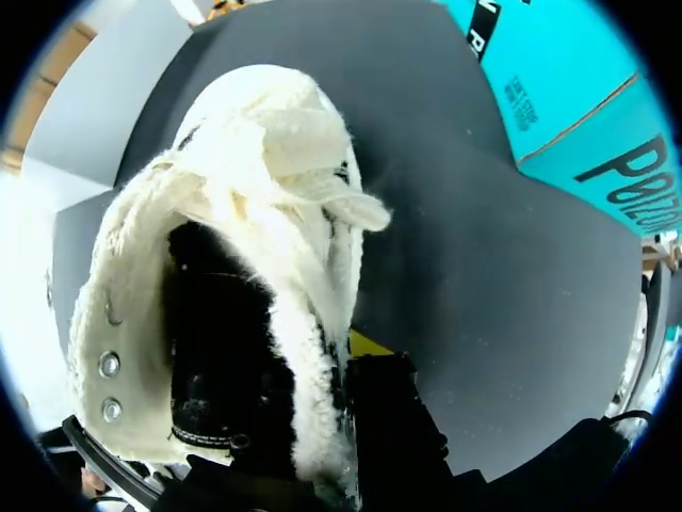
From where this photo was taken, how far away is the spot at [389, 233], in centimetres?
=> 12.6 centimetres
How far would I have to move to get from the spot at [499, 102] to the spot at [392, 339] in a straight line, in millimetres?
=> 204 millimetres
